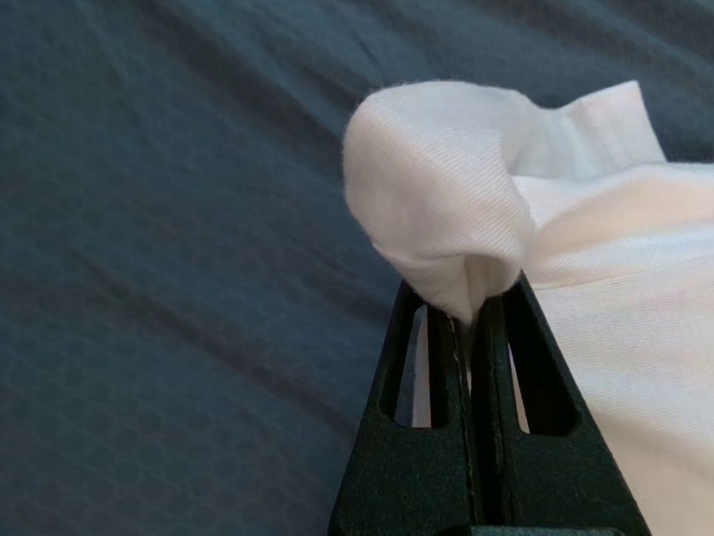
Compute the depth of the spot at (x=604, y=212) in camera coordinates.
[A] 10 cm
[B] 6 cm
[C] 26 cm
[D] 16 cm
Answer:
[D]
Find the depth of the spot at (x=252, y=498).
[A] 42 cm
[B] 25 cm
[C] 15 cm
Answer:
[C]
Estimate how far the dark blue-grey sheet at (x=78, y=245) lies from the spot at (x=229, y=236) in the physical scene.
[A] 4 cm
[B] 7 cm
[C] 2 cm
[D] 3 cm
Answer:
[A]
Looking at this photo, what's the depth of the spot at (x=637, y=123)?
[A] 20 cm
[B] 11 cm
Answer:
[A]
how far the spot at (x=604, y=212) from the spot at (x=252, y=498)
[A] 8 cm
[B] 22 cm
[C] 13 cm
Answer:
[C]
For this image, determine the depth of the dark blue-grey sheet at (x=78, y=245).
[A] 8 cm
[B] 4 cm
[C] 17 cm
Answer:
[C]
